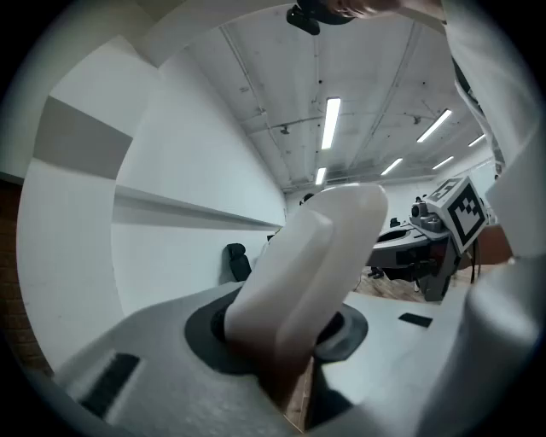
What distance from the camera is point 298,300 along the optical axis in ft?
0.18

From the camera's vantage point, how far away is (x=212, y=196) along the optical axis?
1109 millimetres

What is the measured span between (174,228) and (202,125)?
1012 mm

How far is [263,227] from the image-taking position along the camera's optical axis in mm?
3002

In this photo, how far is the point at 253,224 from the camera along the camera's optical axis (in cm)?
247.6

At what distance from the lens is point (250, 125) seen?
207.6 cm

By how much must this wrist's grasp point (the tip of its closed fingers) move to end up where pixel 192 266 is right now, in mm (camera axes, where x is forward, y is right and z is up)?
(813, -677, -369)

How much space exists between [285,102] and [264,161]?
1.88m

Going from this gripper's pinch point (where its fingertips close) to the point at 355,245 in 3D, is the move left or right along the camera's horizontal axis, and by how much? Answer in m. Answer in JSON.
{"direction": "right", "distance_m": 0.029}

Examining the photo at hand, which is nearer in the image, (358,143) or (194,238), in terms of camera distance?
(194,238)

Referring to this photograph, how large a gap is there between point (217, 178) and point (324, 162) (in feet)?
13.24

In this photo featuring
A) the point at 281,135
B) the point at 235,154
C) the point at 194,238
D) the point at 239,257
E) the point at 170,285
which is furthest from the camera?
the point at 281,135

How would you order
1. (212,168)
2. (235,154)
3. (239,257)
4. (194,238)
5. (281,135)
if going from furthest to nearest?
(281,135) > (235,154) > (239,257) > (212,168) > (194,238)

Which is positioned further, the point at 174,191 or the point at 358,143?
the point at 358,143

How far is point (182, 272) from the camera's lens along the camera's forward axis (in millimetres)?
817

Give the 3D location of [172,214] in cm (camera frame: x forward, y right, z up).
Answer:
(83.7, -76.7, 0.9)

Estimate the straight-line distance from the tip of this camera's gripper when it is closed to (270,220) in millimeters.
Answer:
2923

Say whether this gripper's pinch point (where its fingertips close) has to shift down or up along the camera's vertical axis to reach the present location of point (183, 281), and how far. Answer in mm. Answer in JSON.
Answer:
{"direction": "down", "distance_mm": 447}

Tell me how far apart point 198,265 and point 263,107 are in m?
2.34

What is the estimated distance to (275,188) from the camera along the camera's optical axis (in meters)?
4.47

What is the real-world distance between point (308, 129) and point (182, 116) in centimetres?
271.5

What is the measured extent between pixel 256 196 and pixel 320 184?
4.00 metres

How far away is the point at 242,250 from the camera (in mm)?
1613

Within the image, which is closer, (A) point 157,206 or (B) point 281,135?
(A) point 157,206

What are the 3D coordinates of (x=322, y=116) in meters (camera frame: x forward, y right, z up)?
(1.968, 0.935, 1.871)

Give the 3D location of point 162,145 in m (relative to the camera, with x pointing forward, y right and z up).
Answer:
(0.614, -0.715, 0.456)

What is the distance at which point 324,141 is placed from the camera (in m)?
2.33
